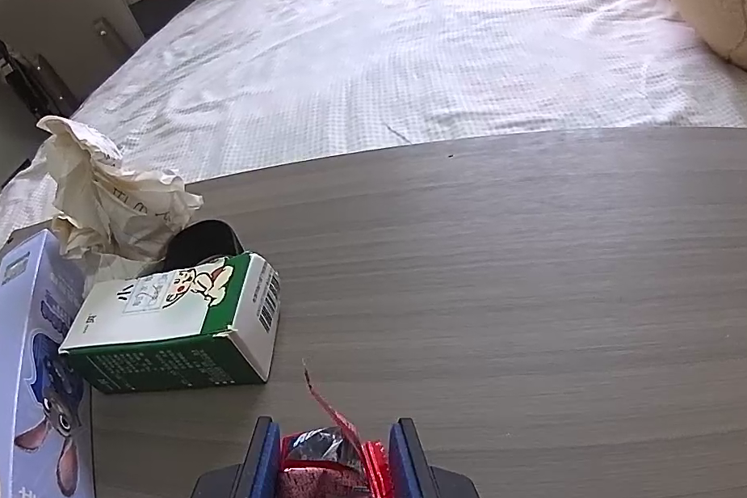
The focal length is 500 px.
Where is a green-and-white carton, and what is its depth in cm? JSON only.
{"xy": [199, 326], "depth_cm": 15.3}
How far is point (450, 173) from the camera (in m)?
0.21
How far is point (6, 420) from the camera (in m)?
0.13
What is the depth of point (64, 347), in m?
0.17
